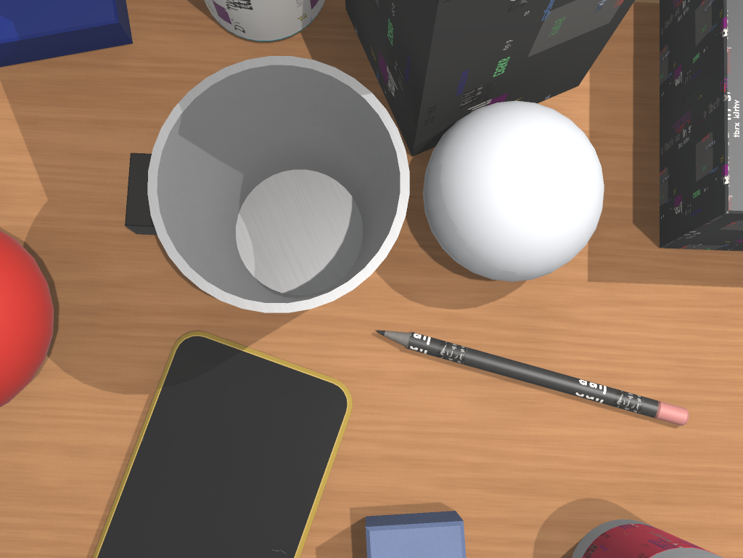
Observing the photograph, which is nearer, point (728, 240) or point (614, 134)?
point (728, 240)

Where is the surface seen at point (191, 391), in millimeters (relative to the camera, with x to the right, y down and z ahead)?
(-70, 44, 377)

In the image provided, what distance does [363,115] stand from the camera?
315 mm

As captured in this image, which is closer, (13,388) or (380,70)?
(13,388)

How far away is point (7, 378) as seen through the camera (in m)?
0.338

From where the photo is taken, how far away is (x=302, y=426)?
0.375 metres

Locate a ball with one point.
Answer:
(513,191)

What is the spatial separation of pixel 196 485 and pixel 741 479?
8.38 inches

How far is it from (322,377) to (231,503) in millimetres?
59

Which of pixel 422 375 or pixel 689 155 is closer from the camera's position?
pixel 689 155

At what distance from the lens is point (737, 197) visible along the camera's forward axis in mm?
319

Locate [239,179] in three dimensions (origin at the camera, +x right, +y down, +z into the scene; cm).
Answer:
(-5.1, -3.8, 37.4)

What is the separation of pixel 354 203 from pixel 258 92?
0.265 feet

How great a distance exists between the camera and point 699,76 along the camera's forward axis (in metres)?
0.350

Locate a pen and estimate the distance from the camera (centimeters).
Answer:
(540,376), 37.9 centimeters

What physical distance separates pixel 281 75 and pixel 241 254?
0.096 metres

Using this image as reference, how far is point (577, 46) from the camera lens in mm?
339

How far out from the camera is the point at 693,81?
1.171 feet

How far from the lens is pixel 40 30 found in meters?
0.378
